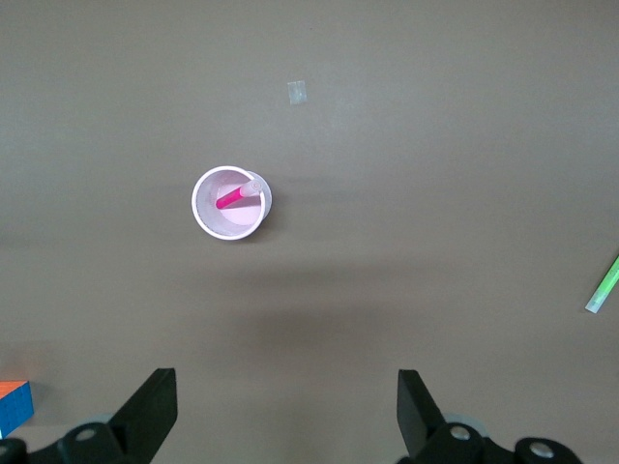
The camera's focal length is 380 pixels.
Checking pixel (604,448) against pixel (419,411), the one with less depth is pixel (419,411).
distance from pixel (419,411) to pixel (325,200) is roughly forty-four centimetres
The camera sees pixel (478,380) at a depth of fifty-nine centimetres.
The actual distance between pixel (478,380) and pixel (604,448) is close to twenty-four centimetres.
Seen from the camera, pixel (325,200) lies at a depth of fifty-four centimetres.
